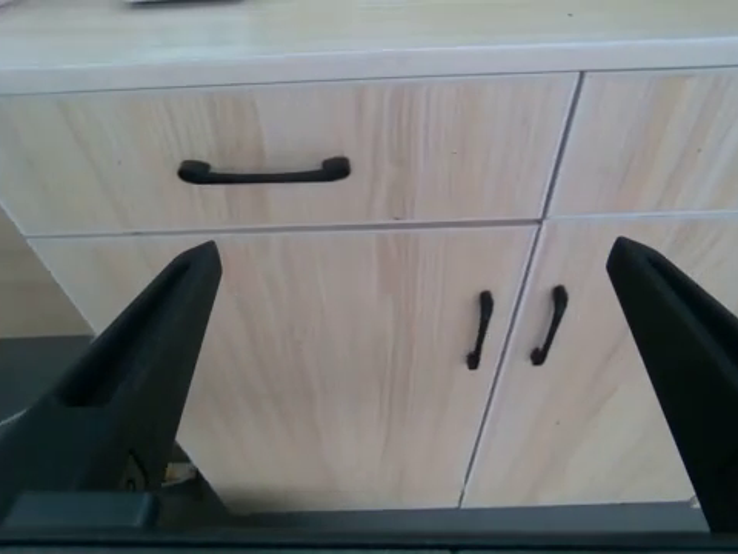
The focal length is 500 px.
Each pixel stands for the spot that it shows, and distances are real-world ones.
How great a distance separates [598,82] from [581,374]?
461mm

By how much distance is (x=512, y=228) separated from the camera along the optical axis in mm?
479

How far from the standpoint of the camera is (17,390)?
1.289 metres

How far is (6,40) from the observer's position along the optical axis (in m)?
0.376

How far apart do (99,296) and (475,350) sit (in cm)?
42.3

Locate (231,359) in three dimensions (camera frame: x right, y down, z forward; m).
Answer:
(-0.170, 0.102, 0.630)

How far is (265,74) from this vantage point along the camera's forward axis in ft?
1.153

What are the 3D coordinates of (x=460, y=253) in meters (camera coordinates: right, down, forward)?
(0.091, -0.023, 0.503)

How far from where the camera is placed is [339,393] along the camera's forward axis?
2.268 feet

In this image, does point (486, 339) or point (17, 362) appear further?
point (17, 362)

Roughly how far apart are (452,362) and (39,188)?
1.565 ft

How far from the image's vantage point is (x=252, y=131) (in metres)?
0.381

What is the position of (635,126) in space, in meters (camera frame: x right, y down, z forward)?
(0.212, -0.119, 0.396)

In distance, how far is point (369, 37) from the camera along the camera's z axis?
366mm

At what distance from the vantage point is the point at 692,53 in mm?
347

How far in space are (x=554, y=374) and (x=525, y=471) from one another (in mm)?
335

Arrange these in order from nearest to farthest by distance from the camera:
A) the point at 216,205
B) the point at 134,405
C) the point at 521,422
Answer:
the point at 134,405
the point at 216,205
the point at 521,422

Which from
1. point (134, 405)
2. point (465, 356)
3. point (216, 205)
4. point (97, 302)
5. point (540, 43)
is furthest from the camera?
point (465, 356)

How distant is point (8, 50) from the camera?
0.366m

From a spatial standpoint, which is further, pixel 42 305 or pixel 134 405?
pixel 42 305

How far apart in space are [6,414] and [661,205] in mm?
1453

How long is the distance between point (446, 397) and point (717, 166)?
1.409ft

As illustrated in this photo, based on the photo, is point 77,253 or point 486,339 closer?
point 77,253
